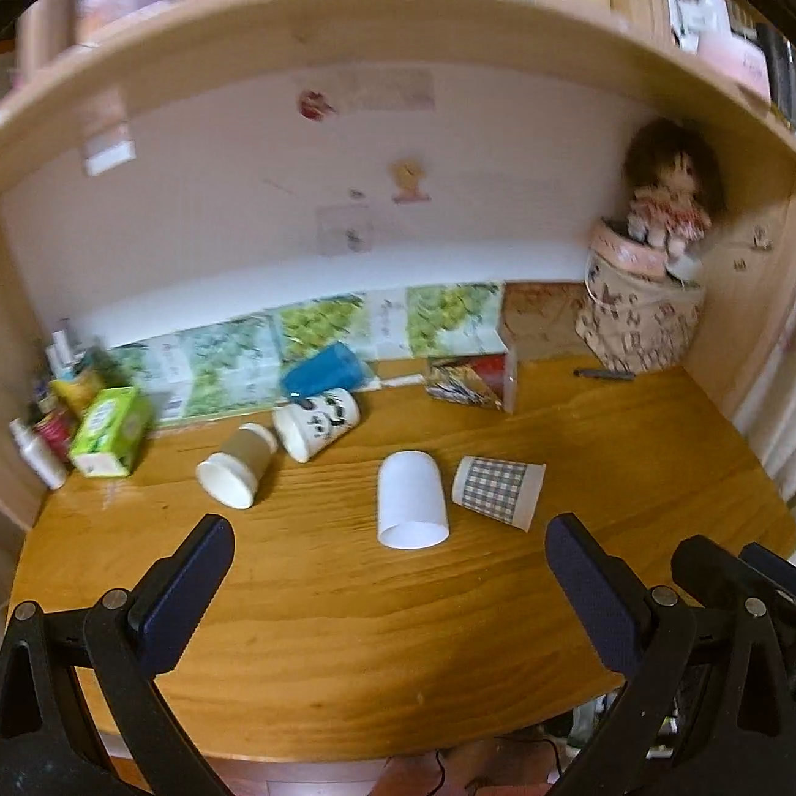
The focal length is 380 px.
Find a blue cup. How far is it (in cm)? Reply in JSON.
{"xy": [322, 371], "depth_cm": 48.7}
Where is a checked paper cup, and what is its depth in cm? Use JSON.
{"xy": [499, 490], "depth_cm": 35.0}
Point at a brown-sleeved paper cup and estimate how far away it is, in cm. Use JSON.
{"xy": [236, 469], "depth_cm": 37.7}
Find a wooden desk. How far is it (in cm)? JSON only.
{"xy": [362, 643], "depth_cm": 30.0}
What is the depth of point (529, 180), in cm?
44.3
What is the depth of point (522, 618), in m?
0.305
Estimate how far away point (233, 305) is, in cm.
51.5
